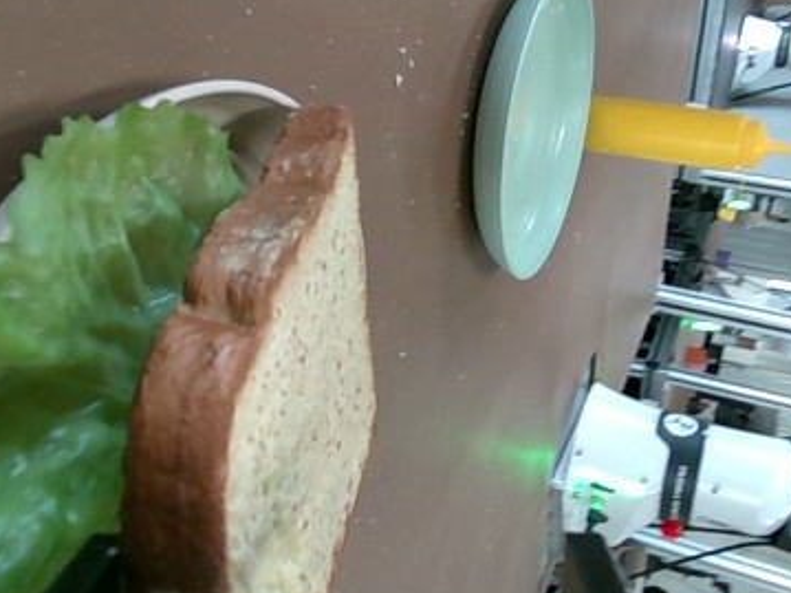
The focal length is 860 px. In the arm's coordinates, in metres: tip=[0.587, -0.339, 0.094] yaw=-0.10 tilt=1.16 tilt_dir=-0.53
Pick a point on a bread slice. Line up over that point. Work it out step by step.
Bread slice: at (256, 400)
Spot straight below the gripper: (295, 541)
Gap right in the picture ≈ -0.008 m
Gap up in the picture ≈ 0.041 m
Picture right, in the arm's axes = (cos(yaw), sin(yaw)) = (cos(-0.10), sin(-0.10)) = (0.995, -0.100)
Picture up, in the arm's axes = (-sin(yaw), cos(yaw)) = (0.100, 0.995)
Move = gap right × picture right + gap up × picture up = -0.008 × (0.995, -0.100) + 0.041 × (0.100, 0.995) = (-0.004, 0.042) m
Goal = tip + move = (0.587, -0.339) + (-0.004, 0.042) = (0.583, -0.297) m
Length of the move = √((-0.004)² + 0.042²) = 0.042 m
Lined up before moving (within 0.02 m)? 0.042 ≥ 0.02, so no
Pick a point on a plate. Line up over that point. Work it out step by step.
Plate: at (536, 98)
Spot straight below the gripper: (295, 541)
Gap right in the picture ≈ 0.428 m
Gap up in the picture ≈ -0.049 m (measured parallel to the ground, though from here the point appears above the landing spot)
Picture right, in the arm's axes = (cos(yaw), sin(yaw)) = (cos(-0.10), sin(-0.10)) = (0.995, -0.100)
Picture up, in the arm's axes = (-sin(yaw), cos(yaw)) = (0.100, 0.995)
Move = gap right × picture right + gap up × picture up = 0.428 × (0.995, -0.100) + (-0.049) × (0.100, 0.995) = (0.421, -0.092) m
Goal = tip + move = (0.587, -0.339) + (0.421, -0.092) = (1.008, -0.431) m
Length of the move = √(0.421² + (-0.092)²) = 0.431 m
Lined up before moving (within 0.02 m)? 0.431 ≥ 0.02, so no
